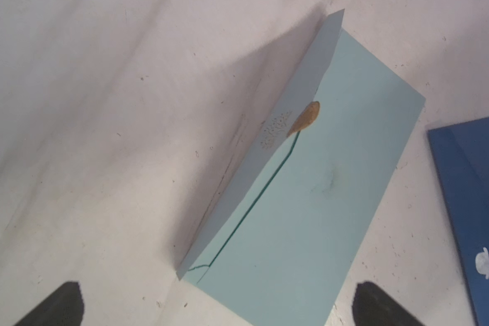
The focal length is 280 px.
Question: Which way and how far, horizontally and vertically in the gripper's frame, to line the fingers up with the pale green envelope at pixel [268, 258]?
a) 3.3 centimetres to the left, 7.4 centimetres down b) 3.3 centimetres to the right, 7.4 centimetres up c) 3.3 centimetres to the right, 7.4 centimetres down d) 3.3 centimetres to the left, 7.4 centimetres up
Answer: c

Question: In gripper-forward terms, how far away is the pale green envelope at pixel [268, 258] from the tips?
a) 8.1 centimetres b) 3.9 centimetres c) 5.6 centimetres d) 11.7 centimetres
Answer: a

